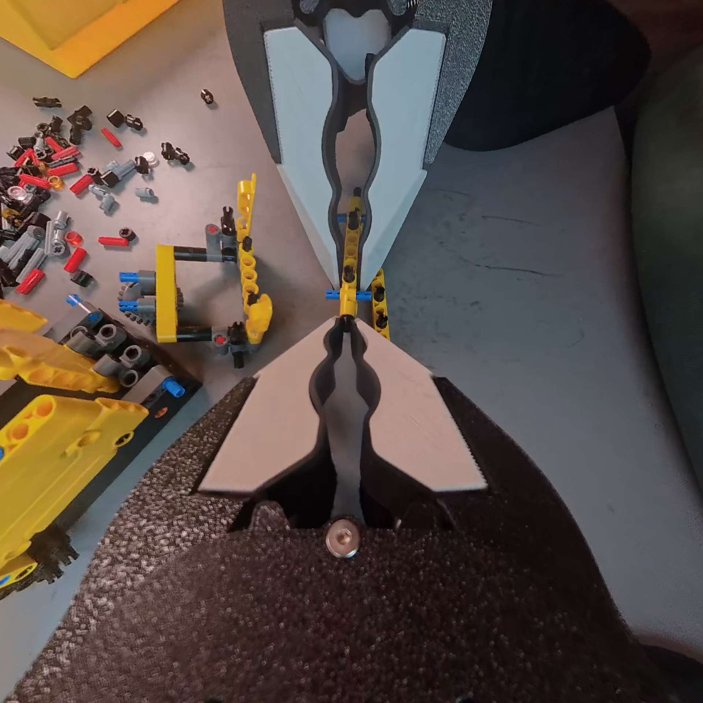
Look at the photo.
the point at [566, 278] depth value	183 mm.
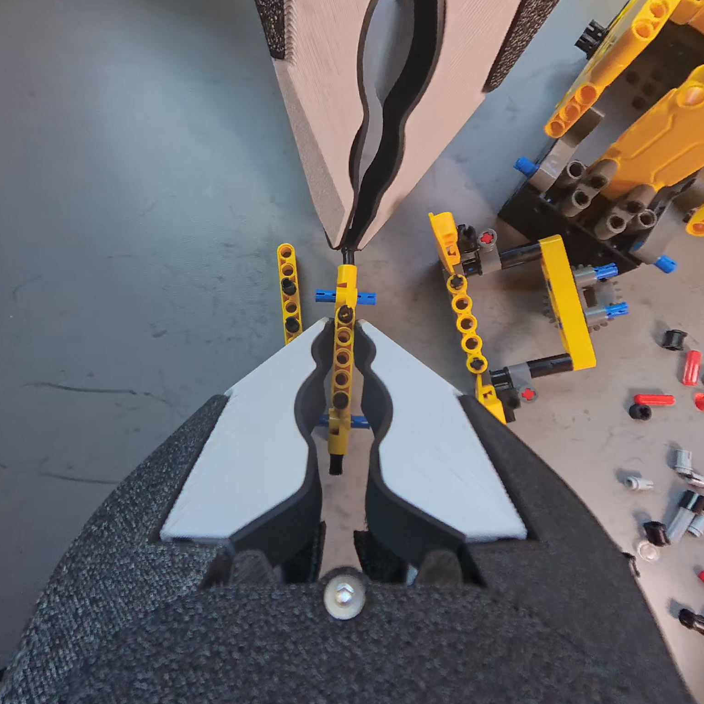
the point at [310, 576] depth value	153 mm.
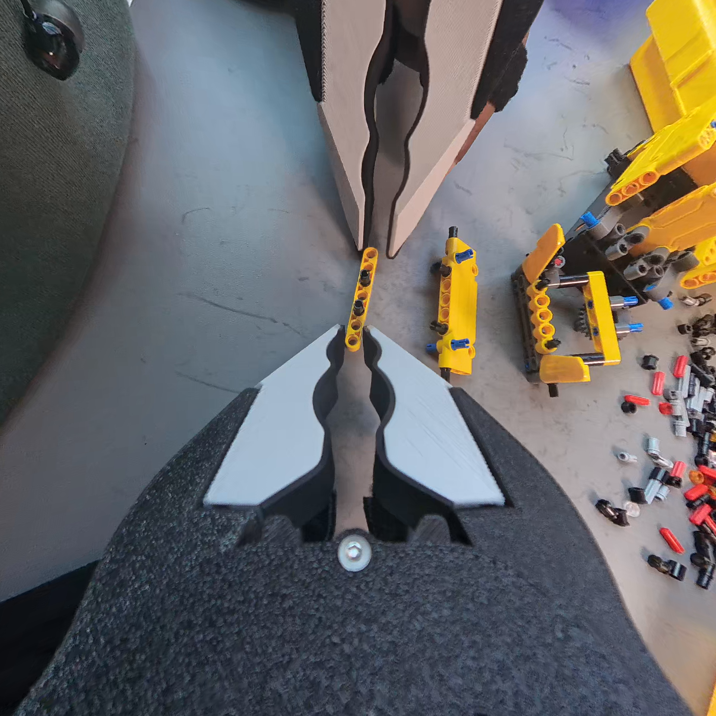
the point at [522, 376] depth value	179 mm.
